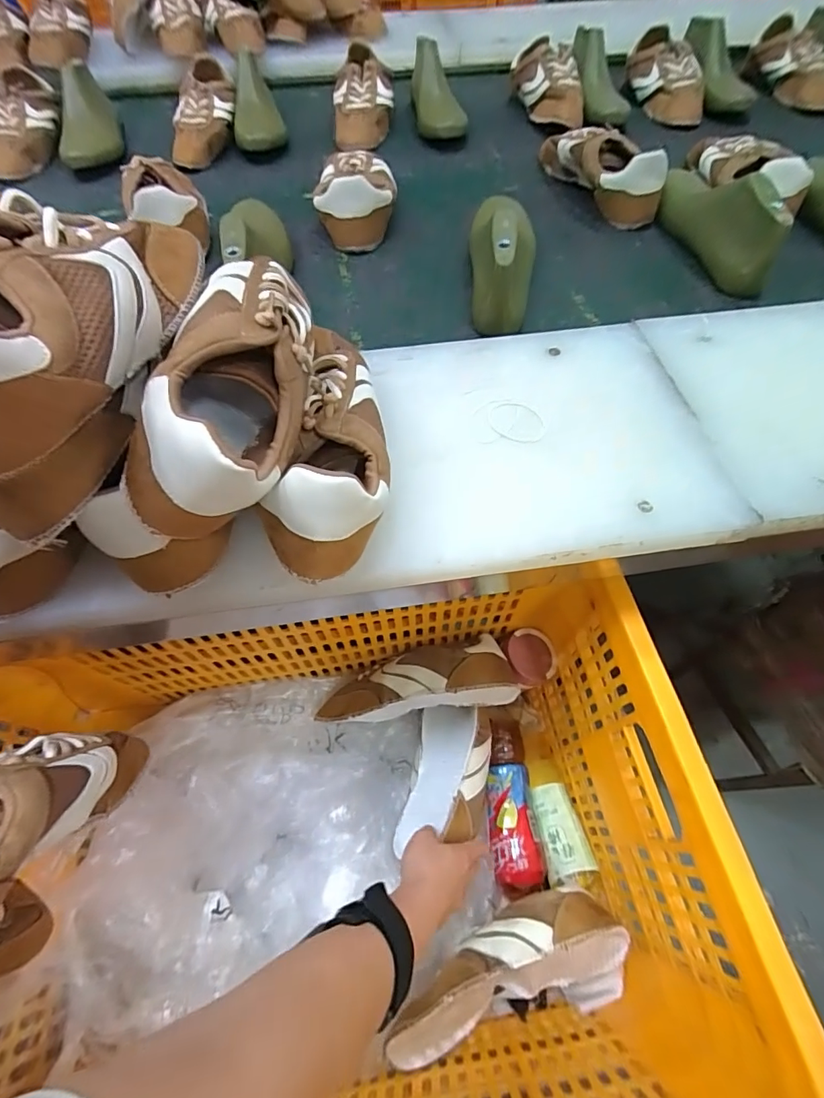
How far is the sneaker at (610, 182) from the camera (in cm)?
67.1
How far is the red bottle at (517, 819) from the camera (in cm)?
59.2
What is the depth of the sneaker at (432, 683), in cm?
58.2
